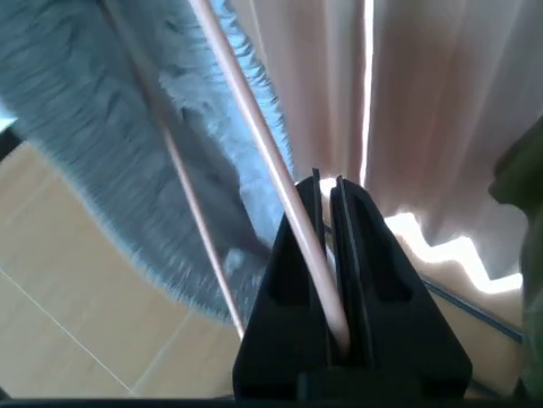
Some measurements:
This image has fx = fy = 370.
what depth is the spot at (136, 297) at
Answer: 118.9 centimeters
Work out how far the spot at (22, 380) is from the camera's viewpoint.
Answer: 117.5 centimeters
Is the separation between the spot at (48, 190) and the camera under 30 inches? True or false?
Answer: False
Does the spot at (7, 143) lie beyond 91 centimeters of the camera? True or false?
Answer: True
